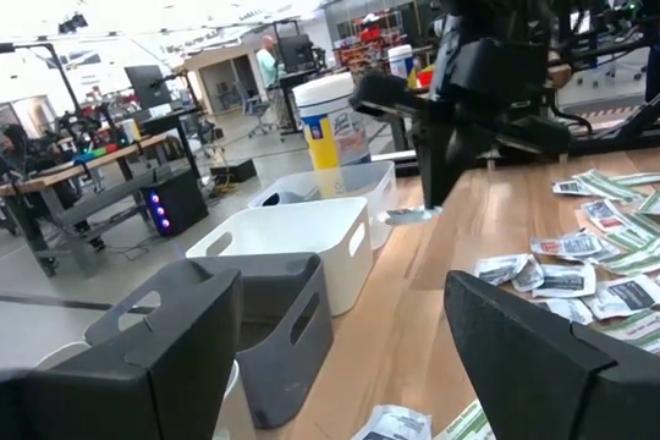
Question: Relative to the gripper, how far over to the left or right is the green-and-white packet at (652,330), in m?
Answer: 0.240 right

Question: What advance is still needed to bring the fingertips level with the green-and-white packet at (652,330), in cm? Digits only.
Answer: 15.2

